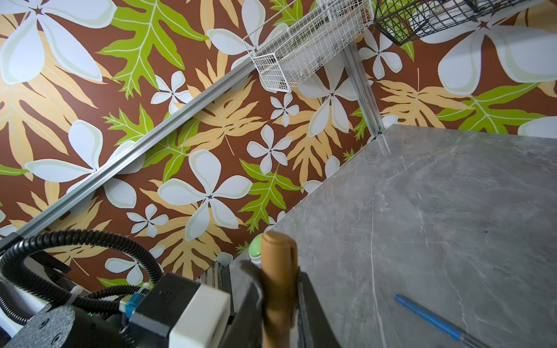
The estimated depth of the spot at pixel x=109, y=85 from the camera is 18 inches.
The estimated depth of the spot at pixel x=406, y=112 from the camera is 24 inches.
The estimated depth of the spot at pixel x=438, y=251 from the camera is 13 inches.
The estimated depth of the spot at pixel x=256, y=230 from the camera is 27 inches.
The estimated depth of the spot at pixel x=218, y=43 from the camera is 20 inches.
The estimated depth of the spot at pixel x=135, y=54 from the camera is 18 inches.
